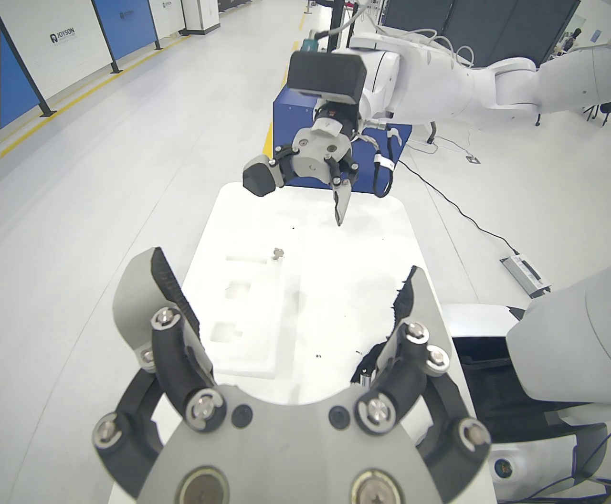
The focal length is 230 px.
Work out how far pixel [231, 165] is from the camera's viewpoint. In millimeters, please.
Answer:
I'd say 1848 millimeters.
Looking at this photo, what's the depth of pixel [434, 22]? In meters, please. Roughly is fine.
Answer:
Somewhere near 2.83 meters.
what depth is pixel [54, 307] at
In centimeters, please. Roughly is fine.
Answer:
It's about 105 centimeters away.
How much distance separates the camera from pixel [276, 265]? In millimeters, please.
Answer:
Approximately 524 millimeters.
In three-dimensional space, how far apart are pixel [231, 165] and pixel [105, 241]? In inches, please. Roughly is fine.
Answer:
I'd say 41 inches.
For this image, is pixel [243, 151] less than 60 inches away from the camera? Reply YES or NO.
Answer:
NO
